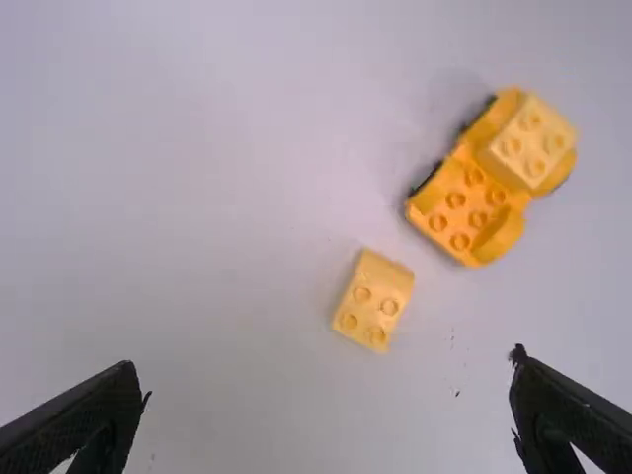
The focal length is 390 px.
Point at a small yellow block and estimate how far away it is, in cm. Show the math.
Location: (378, 291)
Opposite edges: (356, 341), (392, 261)
Span in pixels = sqrt((392 - 356)^2 + (341 - 261)^2) = 88 px
Physical span ≈ 4.8 cm
Distance from the camera = focal length * physical span / span in pixels = 390 * 4.8 / 88 = 21.3 cm
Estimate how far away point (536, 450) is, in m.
0.08
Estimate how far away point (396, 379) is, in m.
0.23
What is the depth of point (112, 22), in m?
0.22
